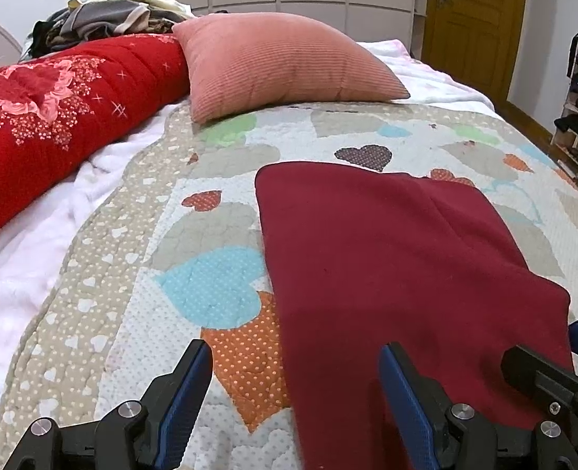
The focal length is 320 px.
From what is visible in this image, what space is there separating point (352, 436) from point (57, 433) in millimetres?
111

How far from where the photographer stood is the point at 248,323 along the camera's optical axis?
0.725 feet

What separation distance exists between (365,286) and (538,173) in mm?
456

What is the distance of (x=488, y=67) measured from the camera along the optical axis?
2.361 m

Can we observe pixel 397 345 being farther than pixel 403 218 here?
No

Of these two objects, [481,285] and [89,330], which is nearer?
[481,285]

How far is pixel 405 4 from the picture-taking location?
1.599m

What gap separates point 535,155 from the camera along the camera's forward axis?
467 mm

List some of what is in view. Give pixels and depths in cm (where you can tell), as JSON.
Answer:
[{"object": "dark red garment", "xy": [392, 283], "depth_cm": 16.9}, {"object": "heart-patterned quilt", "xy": [214, 221], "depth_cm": 31.4}, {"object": "long red quilted bolster", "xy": [15, 137]}, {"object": "wooden door", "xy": [476, 6]}, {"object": "pink cushion", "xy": [282, 62], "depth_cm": 48.2}]

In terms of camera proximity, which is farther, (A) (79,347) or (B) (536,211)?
(B) (536,211)

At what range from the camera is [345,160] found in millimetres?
400

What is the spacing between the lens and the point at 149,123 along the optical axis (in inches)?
22.17

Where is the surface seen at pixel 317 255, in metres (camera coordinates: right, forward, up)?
(0.017, 0.191, -0.012)

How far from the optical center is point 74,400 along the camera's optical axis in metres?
0.164

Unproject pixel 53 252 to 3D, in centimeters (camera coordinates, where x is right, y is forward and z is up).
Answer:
(-26.0, 28.8, -1.2)

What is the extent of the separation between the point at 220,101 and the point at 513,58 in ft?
10.801

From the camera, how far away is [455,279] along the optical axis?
167 mm

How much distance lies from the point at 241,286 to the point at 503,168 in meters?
0.415
